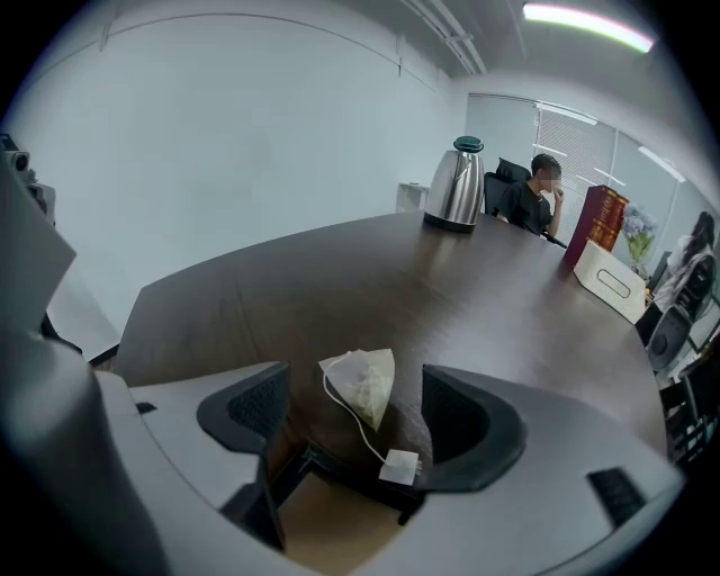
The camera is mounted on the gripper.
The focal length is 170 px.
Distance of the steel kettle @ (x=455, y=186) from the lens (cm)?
Depth: 35.0 cm.
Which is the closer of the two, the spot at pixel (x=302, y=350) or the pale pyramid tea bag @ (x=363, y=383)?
That's the pale pyramid tea bag @ (x=363, y=383).
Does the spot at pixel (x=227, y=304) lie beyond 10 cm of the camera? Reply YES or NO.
YES.
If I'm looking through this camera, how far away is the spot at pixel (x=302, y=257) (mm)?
Roughly 266 mm from the viewpoint.
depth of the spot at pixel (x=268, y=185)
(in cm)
111.7 cm, roughly.
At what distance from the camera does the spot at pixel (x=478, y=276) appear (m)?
I'd say 0.239 m.
